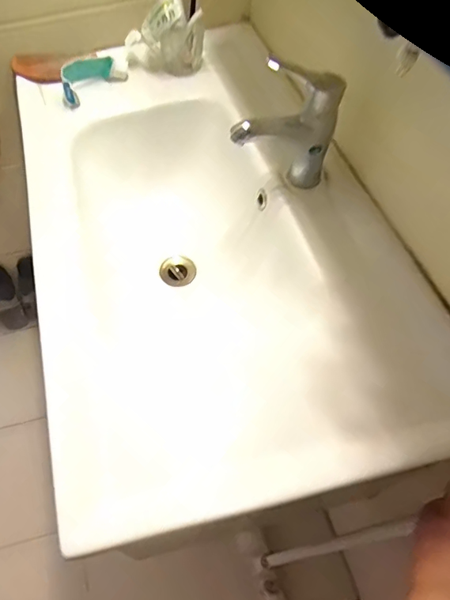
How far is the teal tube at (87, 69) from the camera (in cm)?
81.8
